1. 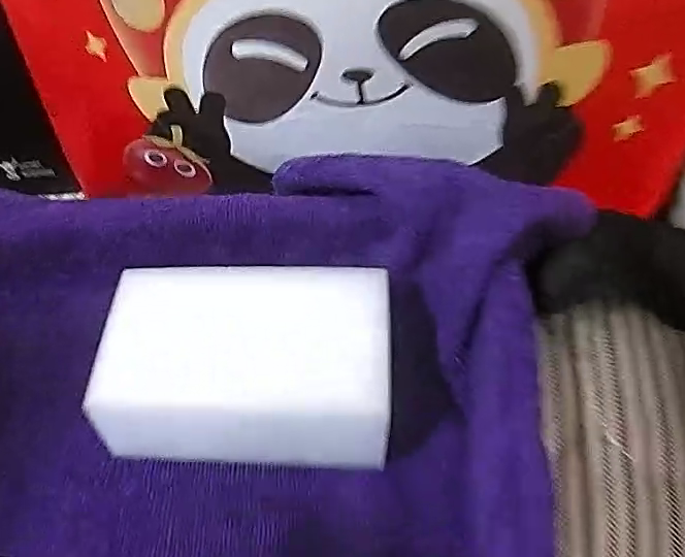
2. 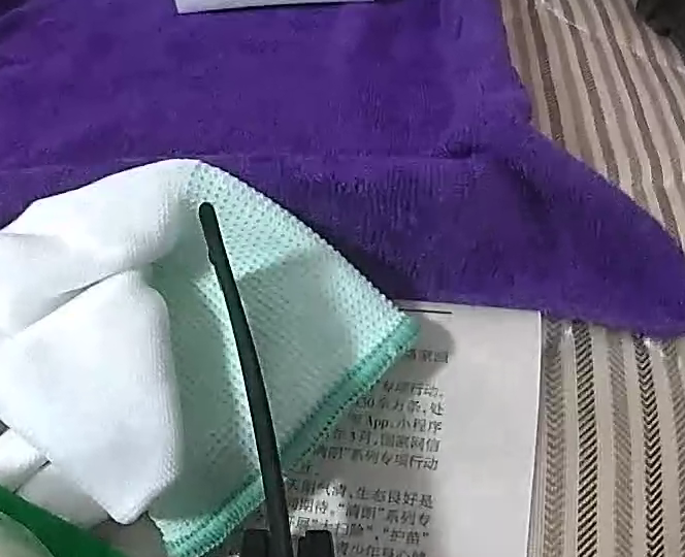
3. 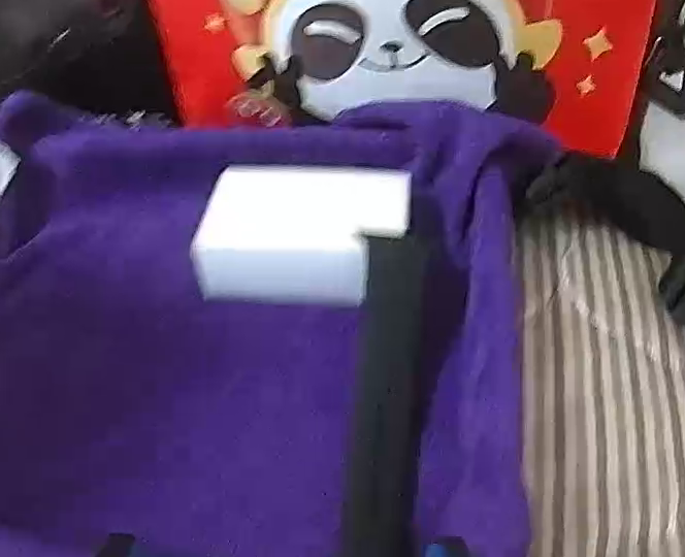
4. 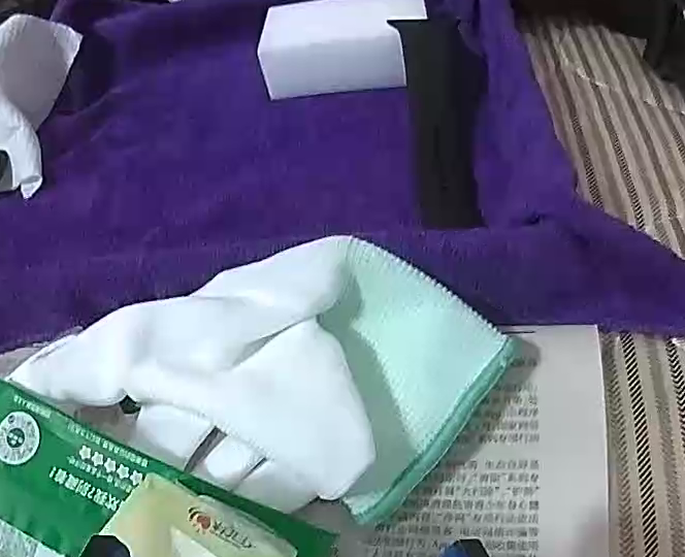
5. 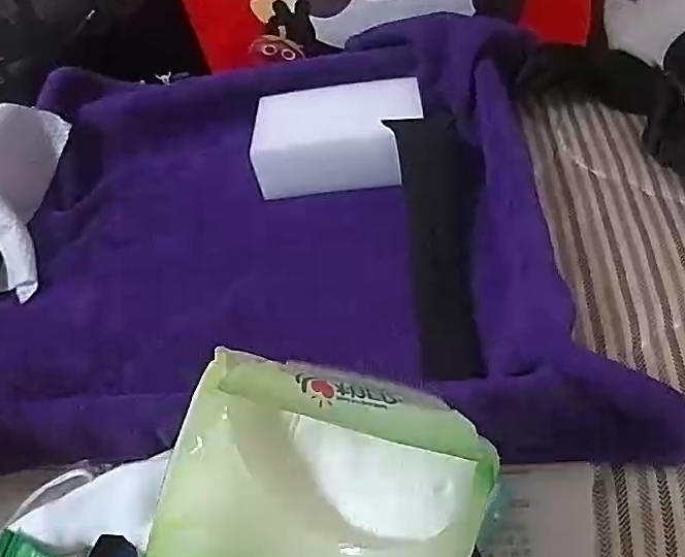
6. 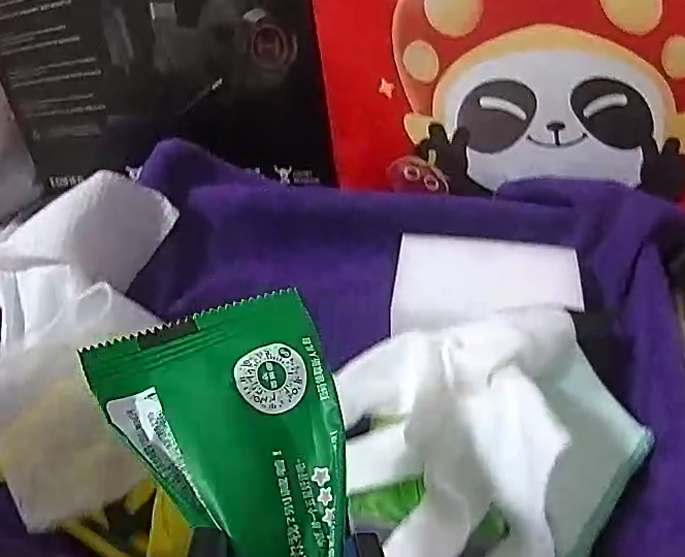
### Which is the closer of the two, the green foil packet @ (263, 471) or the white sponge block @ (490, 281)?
The green foil packet, it seems.

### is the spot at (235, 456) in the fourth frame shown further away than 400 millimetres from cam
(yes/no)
No

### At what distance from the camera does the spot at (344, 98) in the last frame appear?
Approximately 317 millimetres.

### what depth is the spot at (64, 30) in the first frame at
Roughly 183 millimetres from the viewpoint.

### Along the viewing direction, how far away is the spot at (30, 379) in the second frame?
110 millimetres or so.

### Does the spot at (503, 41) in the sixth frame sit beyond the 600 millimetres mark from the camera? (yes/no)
No

